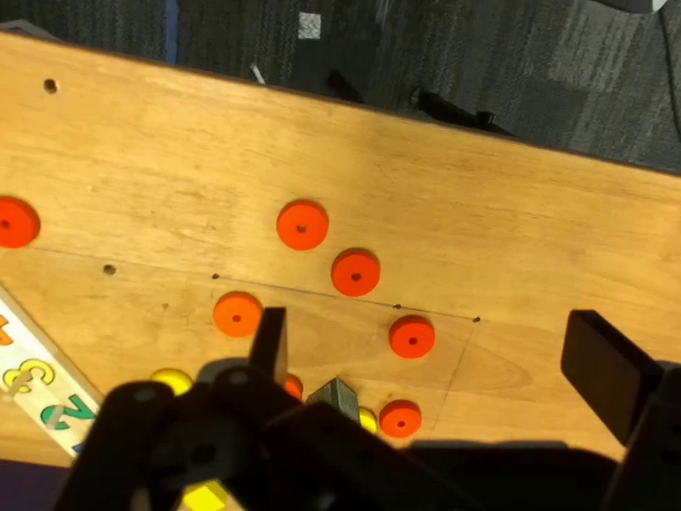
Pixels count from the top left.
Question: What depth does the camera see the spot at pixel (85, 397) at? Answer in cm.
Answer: roughly 41.6 centimeters

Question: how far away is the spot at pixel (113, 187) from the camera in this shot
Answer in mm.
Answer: roughly 355 millimeters

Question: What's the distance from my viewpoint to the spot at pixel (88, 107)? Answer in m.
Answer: roughly 0.331 meters

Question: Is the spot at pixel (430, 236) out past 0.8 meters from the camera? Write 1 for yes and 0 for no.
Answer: 0

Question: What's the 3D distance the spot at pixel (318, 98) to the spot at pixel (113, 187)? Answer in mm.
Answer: roughly 153 millimeters

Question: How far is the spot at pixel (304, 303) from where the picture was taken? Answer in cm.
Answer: roughly 40.7 centimeters

